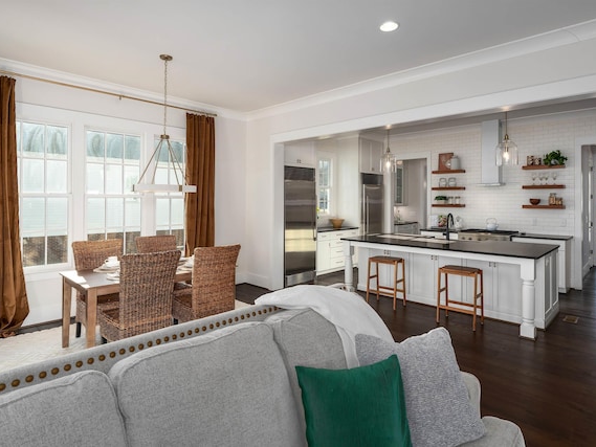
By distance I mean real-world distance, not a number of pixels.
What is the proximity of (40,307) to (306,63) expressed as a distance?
4.01 metres

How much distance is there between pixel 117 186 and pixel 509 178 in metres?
6.10

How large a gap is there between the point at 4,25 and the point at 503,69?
4420 mm

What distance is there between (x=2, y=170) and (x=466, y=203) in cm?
680

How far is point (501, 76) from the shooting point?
3.59 meters

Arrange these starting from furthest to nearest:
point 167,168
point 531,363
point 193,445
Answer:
1. point 167,168
2. point 531,363
3. point 193,445

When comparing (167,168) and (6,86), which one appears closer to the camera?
(6,86)

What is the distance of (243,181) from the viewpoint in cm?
635

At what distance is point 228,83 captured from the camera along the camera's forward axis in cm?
470

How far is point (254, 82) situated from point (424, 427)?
4.20m

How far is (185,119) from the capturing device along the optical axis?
5544 millimetres

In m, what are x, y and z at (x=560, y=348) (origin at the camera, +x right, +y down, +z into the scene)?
(2.46, 1.17, 3.51)

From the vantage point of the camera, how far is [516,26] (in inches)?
123

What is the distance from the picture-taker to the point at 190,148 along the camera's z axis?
18.1ft

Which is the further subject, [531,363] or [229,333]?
[531,363]

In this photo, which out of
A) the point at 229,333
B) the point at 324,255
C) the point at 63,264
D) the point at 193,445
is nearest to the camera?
the point at 193,445

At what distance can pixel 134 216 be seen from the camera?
17.0 ft

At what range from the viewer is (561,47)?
3.25 metres

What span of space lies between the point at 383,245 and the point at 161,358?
4015 millimetres

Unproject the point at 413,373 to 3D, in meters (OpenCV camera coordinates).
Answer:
(0.43, 0.55, 1.41)

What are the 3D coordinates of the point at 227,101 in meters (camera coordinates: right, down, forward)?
(-1.01, -1.76, 5.52)

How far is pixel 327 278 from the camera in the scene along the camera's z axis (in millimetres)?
6813

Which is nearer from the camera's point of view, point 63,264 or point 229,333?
point 229,333
